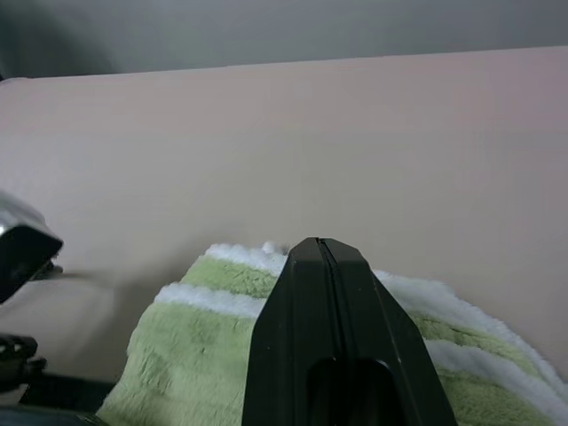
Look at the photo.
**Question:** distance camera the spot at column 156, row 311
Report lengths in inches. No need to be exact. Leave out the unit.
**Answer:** 5

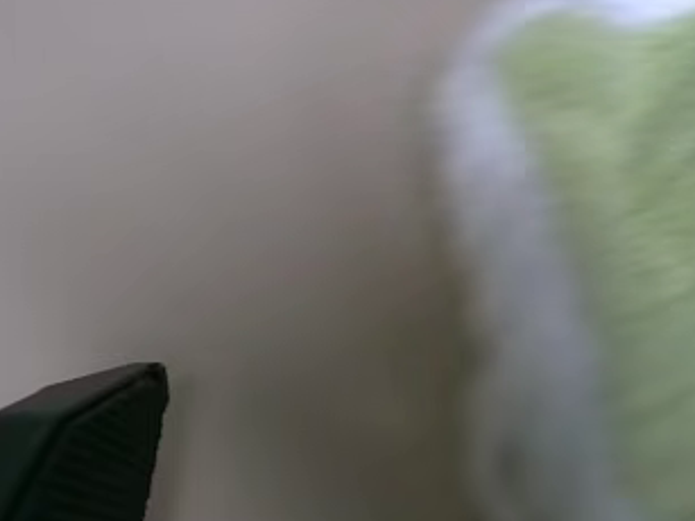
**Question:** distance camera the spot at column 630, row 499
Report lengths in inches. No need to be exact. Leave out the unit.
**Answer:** 3

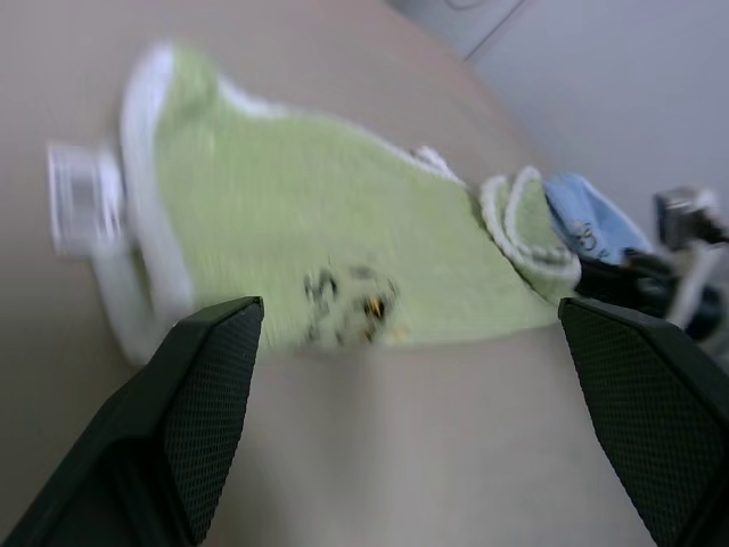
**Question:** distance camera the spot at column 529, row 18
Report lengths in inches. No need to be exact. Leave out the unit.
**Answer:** 34

